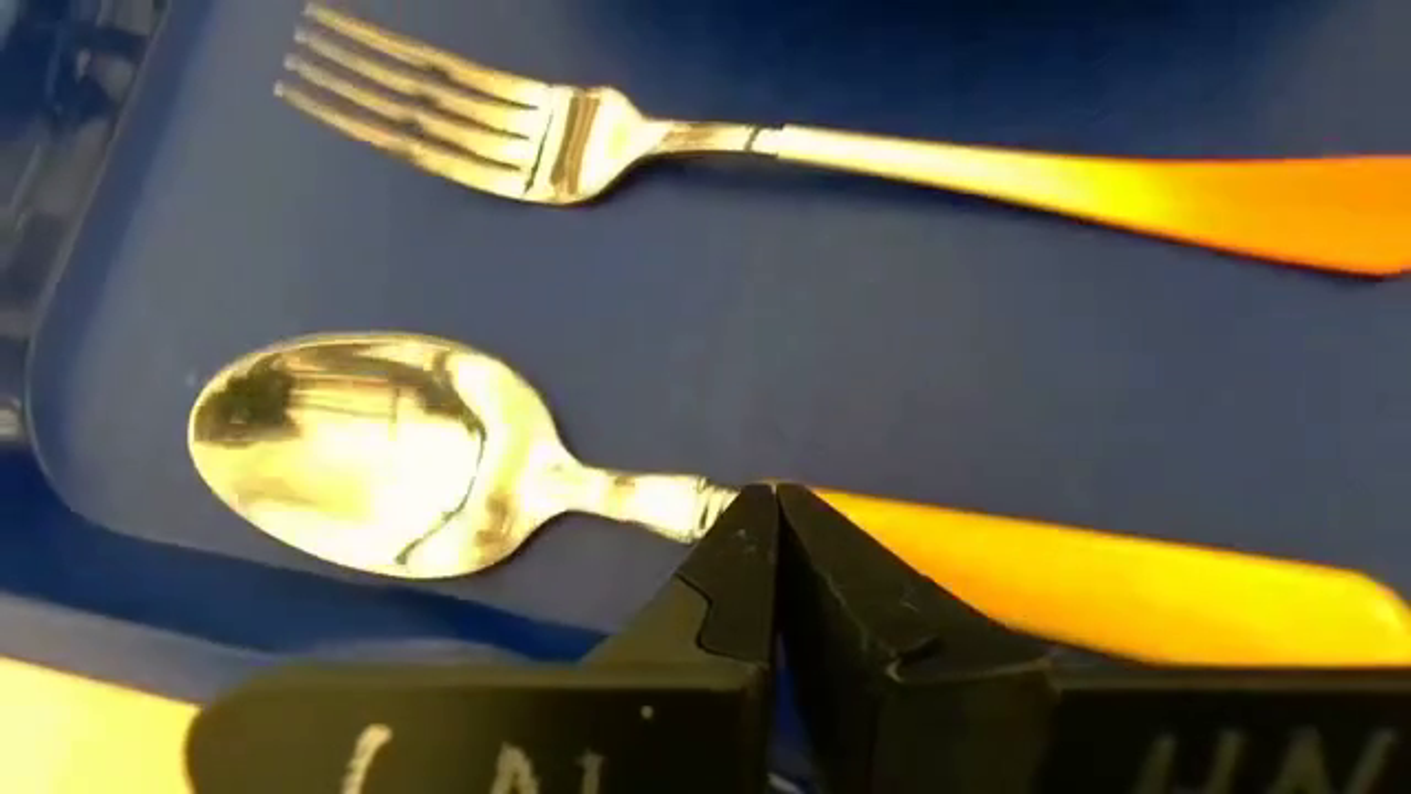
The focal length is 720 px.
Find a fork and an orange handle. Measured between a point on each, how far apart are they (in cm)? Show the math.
Fork: at (536, 142), depth: about 14.4 cm
Orange handle: at (1129, 596), depth: about 10.5 cm
Offset across the image: about 12.7 cm
Depth offset = 14.4 - 10.5 = 3.9 cm
Total distance = sqrt(offset across the image^2 + depth offset^2) = sqrt(12.7^2 + 3.9^2) = 13.3 cm
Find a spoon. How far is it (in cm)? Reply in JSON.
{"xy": [380, 451], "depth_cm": 12.9}
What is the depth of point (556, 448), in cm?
12.6
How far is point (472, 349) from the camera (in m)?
0.134
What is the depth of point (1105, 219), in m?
0.122
